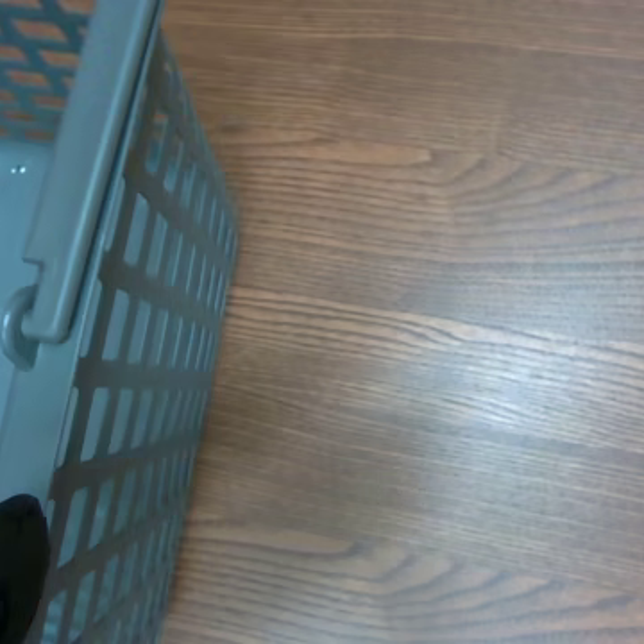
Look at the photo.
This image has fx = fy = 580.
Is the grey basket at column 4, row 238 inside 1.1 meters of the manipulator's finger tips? yes
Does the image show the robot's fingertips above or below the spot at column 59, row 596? above
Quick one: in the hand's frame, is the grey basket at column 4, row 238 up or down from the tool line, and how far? down: 0.064 meters
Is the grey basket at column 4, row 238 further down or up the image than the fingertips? up
